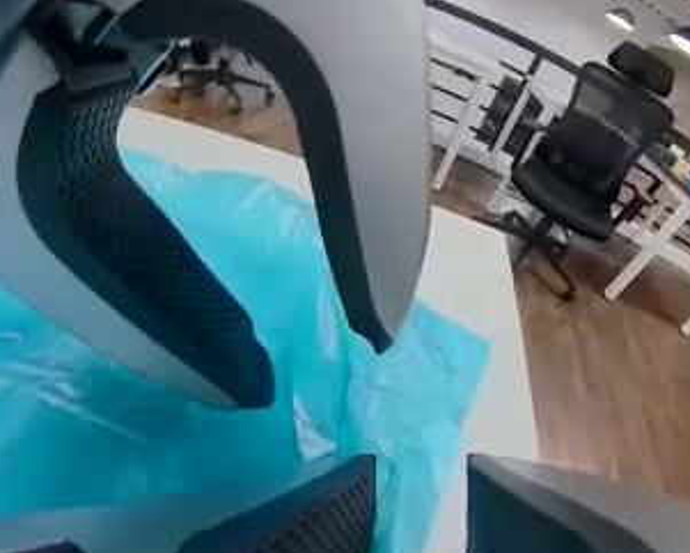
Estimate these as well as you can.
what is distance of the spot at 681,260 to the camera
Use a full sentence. The estimated depth of the spot at 681,260 from the camera is 2.208 meters.
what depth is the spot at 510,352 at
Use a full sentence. The distance between the lens and the spot at 510,352 is 0.170 meters.
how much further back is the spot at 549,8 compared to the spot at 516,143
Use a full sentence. Along the optical axis, the spot at 549,8 is offset behind the spot at 516,143 by 1.712 meters.
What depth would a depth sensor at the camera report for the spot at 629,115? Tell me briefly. The depth of the spot at 629,115 is 1.172 meters.
